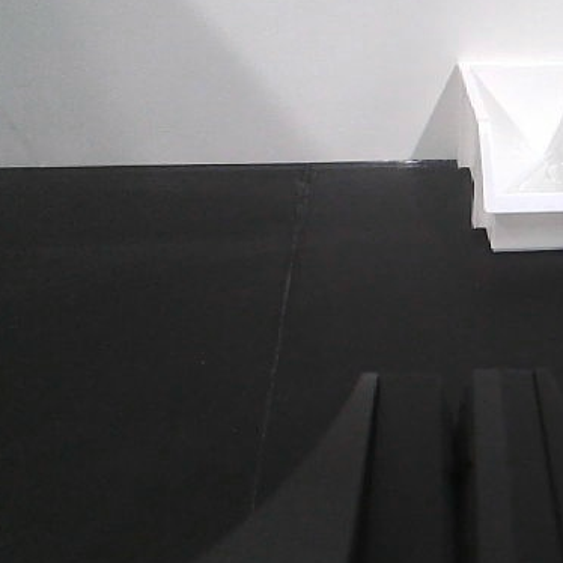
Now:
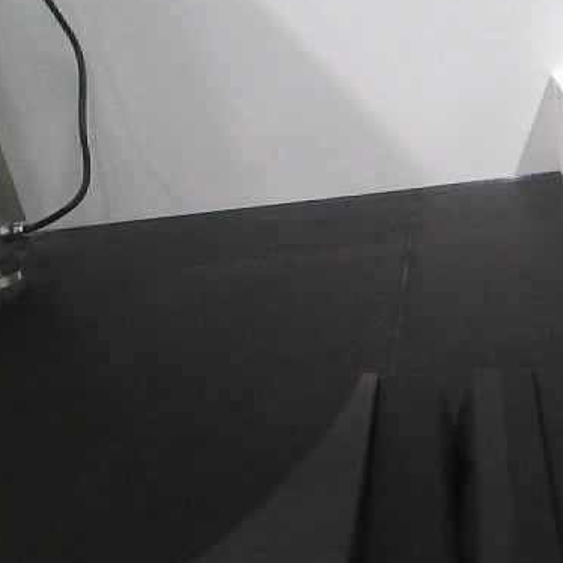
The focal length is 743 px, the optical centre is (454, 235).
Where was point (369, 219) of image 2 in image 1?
[253, 201]
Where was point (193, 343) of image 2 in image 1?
[48, 362]
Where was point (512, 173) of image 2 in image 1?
[408, 157]
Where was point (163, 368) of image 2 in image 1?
[12, 393]
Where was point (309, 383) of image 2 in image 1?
[175, 430]
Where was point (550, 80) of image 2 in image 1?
[455, 69]
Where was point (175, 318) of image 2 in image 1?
[28, 322]
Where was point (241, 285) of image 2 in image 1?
[106, 281]
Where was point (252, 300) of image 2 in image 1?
[117, 304]
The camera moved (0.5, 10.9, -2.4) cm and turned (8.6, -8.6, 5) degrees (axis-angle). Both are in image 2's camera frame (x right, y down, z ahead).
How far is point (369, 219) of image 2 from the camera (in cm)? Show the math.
Same point in image 1: (253, 201)
Lens distortion: small
Without the rotation = (253, 201) rotated by (-8.6, 8.6, -5) degrees = (371, 325)
Shift in y = 325 - 219 = 106 px
Pixels from centre = 325 - 235 = 90 px
Depth = (focal length * move down - pixels from centre * move ahead) / shift = (743 * 10.9 - 90 * (-2.4)) / 106 = (8098.7 - (-216)) / 106 = 8314.7 / 106 = 78.4 cm
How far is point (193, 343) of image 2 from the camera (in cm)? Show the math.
Same point in image 1: (48, 362)
Lens distortion: small
Without the rotation = (48, 362) rotated by (-8.6, 8.6, -5) degrees = (187, 498)
Shift in y = 498 - 343 = 155 px
Pixels from centre = 498 - 235 = 263 px
Depth = (focal length * move down - pixels from centre * move ahead) / shift = (743 * 10.9 - 263 * (-2.4)) / 155 = (8098.7 - (-631.2)) / 155 = 8729.9 / 155 = 56.3 cm
